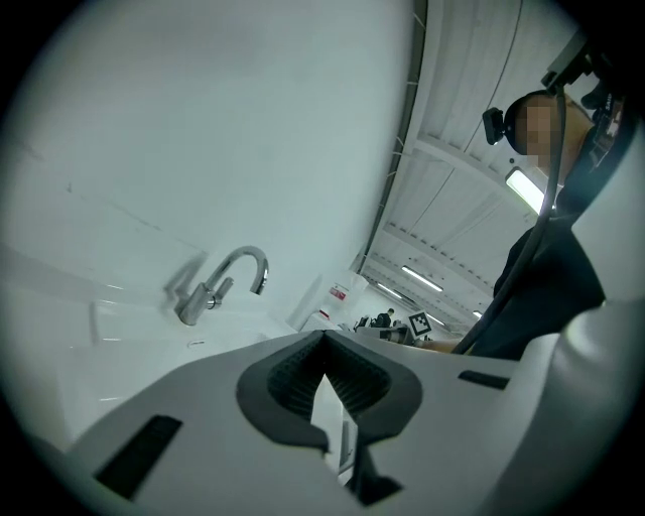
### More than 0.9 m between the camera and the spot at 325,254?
Yes.

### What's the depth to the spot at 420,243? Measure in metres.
Around 2.84 m.

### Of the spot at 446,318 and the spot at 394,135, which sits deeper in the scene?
The spot at 446,318.

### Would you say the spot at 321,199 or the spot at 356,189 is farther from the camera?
The spot at 356,189.

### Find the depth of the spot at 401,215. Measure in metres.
Around 2.61 m.

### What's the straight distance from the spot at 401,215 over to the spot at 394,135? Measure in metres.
Around 1.64 m.

